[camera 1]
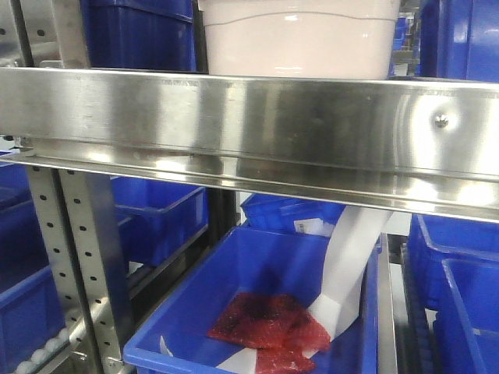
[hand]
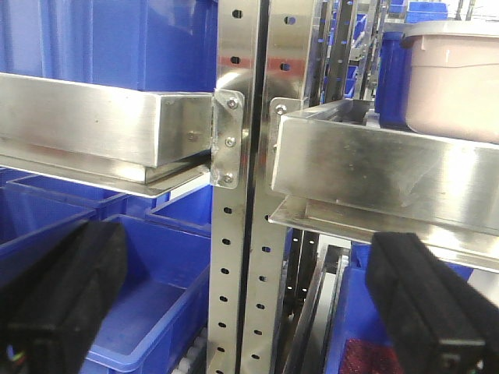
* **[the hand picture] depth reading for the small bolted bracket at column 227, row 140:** 455 millimetres.
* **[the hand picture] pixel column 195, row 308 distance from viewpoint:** 732 millimetres.
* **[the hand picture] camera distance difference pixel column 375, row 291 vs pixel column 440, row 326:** 30 millimetres.
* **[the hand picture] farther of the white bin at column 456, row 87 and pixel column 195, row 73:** Pixel column 195, row 73.
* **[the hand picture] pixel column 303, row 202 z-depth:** 348 millimetres.
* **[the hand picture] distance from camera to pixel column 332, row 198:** 332 millimetres.
